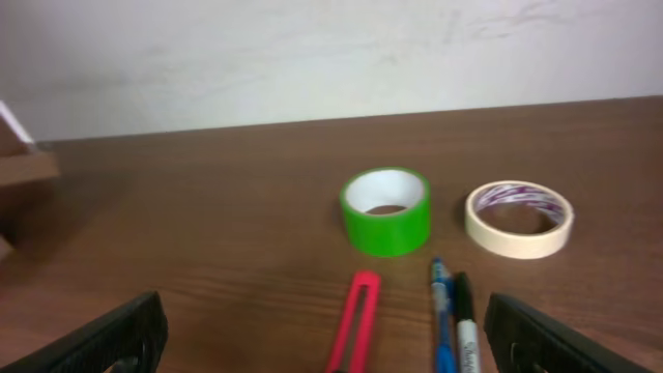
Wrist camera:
**In the photo, is the white tape roll located at (521, 247) right or left of the green-edged tape roll located at (387, 234)?**
Right.

**Quick check: is the green-edged tape roll located at (387, 234) too wide for fingers that open to 5.1 cm? Write 1 for yes and 0 for no.**
1

